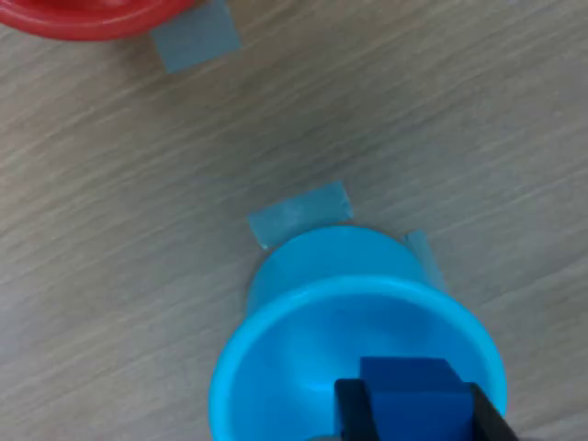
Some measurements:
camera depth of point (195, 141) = 9.1 inches
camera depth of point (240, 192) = 9.4 inches
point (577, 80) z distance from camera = 8.9 inches
